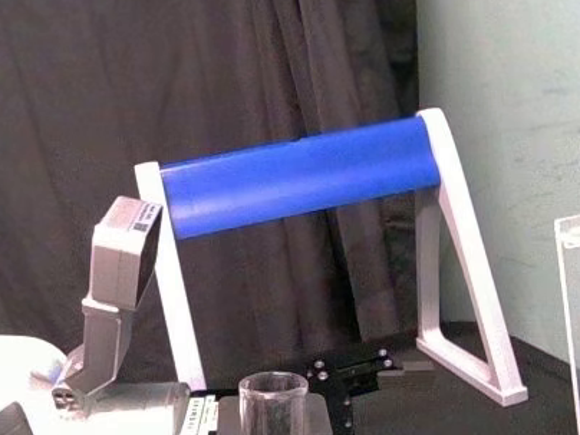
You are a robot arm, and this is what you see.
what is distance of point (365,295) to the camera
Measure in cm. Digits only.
89.1
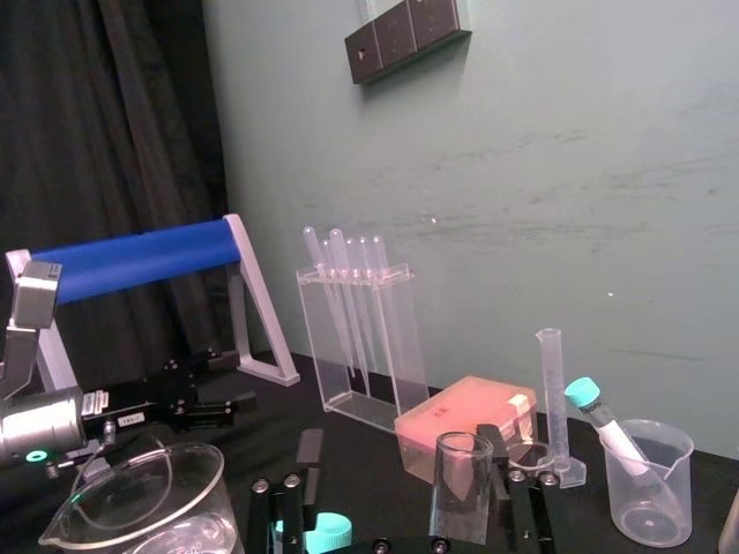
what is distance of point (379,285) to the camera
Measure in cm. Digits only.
45.7
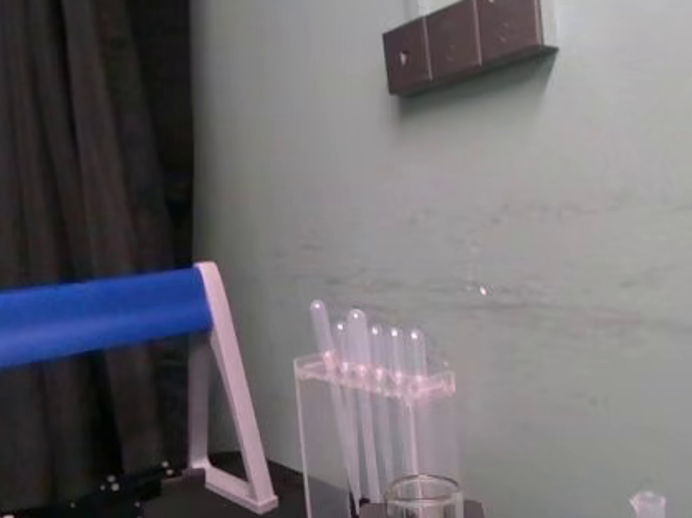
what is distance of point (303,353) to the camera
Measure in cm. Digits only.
126.6
